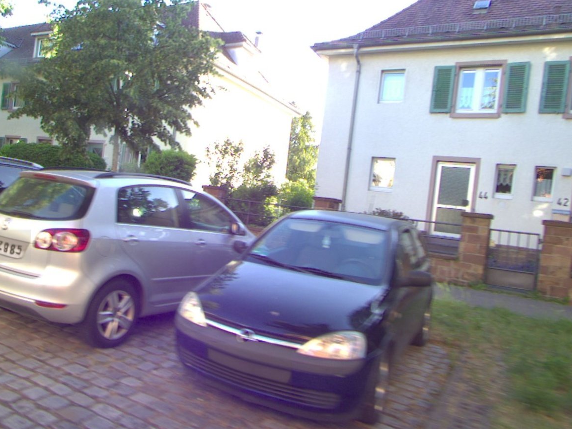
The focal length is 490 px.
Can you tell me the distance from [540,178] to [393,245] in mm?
14951

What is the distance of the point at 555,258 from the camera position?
10.3m

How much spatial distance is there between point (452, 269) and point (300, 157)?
27891mm

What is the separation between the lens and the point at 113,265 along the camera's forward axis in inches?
166

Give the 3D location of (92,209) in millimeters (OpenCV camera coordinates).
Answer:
(-1724, -48, 4144)

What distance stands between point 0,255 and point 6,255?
86mm

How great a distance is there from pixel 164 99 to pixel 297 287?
8966mm

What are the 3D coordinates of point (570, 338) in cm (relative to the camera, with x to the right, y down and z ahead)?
(339, 144, 635)

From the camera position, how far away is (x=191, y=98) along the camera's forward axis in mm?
10938

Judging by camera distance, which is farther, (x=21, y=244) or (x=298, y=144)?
(x=298, y=144)

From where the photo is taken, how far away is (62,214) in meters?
4.24

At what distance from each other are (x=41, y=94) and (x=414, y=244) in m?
8.52

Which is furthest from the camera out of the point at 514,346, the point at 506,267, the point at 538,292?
the point at 506,267

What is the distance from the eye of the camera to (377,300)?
3700 mm

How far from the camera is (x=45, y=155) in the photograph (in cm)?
1680

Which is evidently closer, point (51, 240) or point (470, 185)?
point (51, 240)

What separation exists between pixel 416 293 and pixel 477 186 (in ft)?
35.9

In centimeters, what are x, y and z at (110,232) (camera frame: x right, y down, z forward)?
(-159, 16, 426)

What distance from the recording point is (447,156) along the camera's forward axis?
15.0 m

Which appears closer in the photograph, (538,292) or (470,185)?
(538,292)

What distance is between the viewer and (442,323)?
6.80m

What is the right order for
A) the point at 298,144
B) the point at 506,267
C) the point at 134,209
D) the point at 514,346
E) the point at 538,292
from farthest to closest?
the point at 298,144 → the point at 506,267 → the point at 538,292 → the point at 514,346 → the point at 134,209

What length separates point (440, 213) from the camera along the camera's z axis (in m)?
15.2
